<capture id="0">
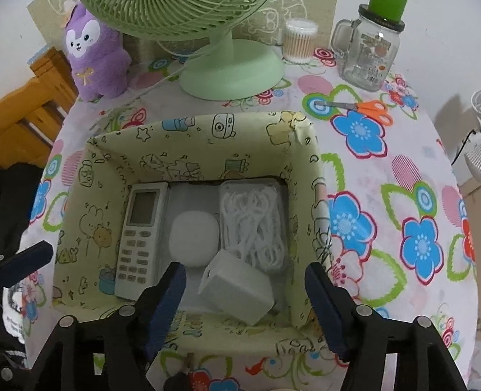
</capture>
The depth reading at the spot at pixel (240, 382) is 158 mm.
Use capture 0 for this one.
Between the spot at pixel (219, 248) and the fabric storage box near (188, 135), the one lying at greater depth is the spot at pixel (219, 248).
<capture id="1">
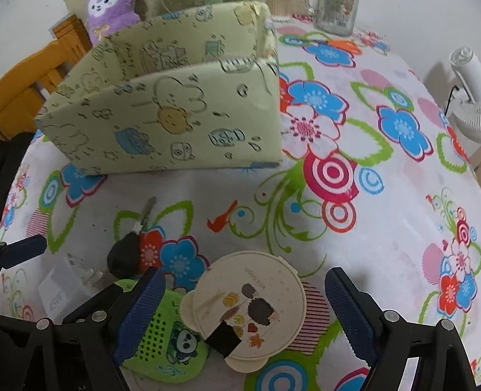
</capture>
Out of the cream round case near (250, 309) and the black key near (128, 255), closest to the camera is the cream round case.
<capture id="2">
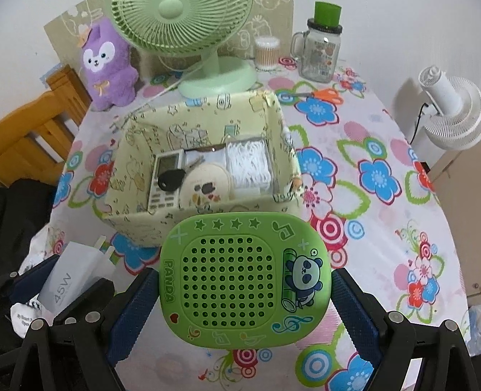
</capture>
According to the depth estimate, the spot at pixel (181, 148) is 311 mm from the camera.
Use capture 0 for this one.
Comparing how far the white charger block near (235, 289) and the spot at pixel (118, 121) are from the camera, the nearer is the white charger block near (235, 289).
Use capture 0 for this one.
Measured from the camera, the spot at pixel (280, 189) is 202 mm away.
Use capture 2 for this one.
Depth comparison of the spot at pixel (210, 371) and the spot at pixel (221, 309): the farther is the spot at pixel (210, 371).
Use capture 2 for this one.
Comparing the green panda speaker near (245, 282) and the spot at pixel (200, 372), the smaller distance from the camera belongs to the green panda speaker near (245, 282).
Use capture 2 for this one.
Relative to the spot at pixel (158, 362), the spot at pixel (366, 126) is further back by 157 mm.
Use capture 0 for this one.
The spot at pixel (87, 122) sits 321 mm from the camera.
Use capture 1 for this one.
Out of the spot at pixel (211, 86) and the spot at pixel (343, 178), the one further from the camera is the spot at pixel (343, 178).
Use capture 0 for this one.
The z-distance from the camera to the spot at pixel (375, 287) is 183 mm.
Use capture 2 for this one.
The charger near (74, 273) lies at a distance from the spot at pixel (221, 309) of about 96 mm.
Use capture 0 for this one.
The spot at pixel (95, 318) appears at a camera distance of 107 mm.
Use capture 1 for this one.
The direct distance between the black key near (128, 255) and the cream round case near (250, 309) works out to 104 mm.
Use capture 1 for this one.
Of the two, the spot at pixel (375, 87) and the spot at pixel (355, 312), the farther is the spot at pixel (375, 87).
